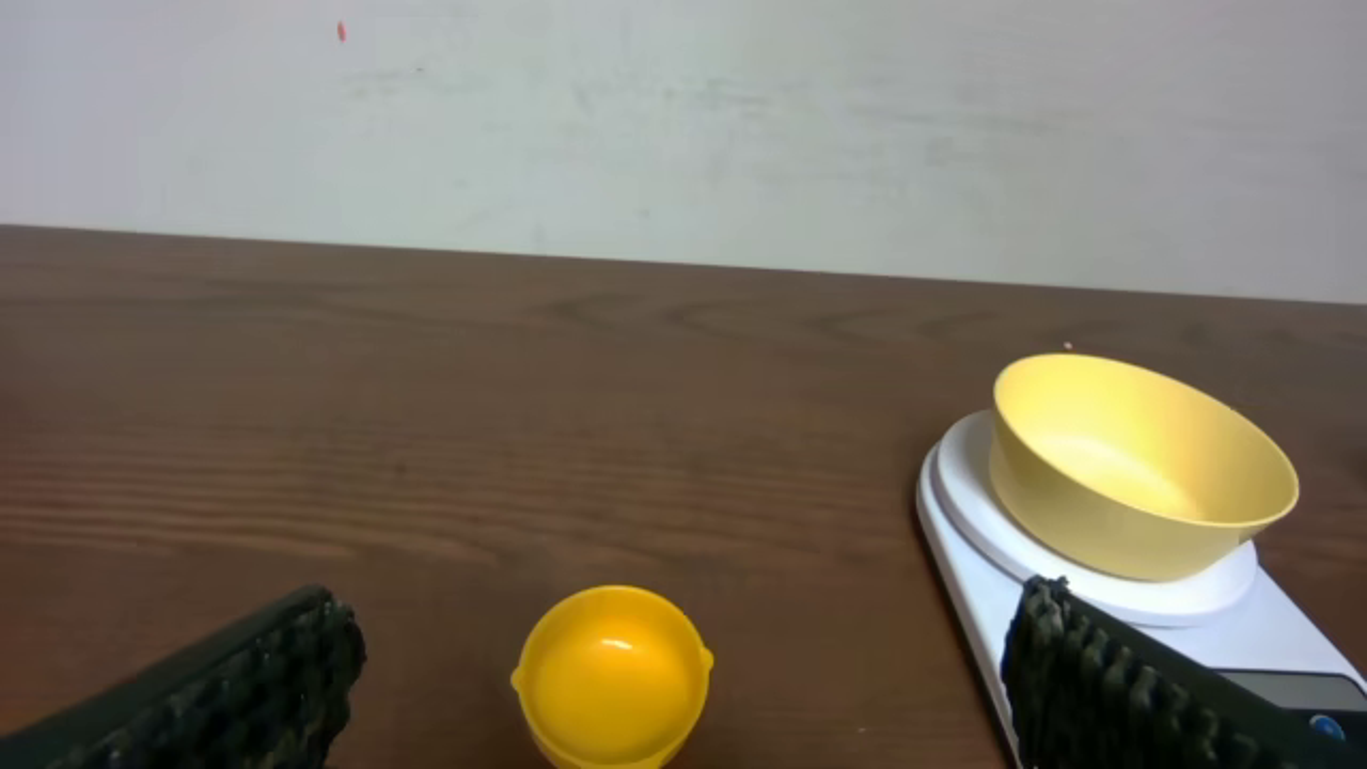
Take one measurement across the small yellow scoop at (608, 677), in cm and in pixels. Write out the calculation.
Physical size ~ 6.8 cm
Endpoints: (511, 677), (710, 677)
Size in pixels = 710 - 511 = 199 px
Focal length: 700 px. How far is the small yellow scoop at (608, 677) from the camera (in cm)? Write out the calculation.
Distance = focal length * physical size / size in pixels = 700 * 6.8 / 199 = 23.9 cm
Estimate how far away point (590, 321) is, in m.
0.51
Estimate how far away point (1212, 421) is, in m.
0.32
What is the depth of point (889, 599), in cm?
31.1
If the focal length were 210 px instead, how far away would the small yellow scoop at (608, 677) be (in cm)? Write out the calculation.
Distance = focal length * physical size / size in pixels = 210 * 6.8 / 199 = 7.2 cm
